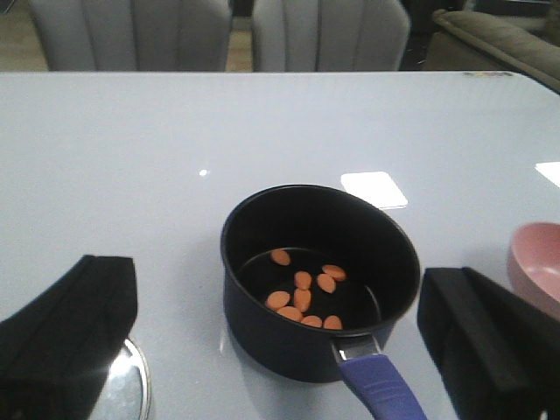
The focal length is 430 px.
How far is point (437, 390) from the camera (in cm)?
36.8
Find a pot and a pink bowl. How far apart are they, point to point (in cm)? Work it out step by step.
Pot: pixel (321, 225), depth: about 44.0 cm
Pink bowl: pixel (534, 258), depth: about 47.1 cm
Gap in the image plane: about 23.7 cm
Depth gap = 47.1 - 44.0 = 3.1 cm
Total distance = sqrt(gap in the image plane^2 + depth gap^2) = sqrt(23.7^2 + 3.1^2) = 23.9 cm
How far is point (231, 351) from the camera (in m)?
0.371
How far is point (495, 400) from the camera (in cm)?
6.4
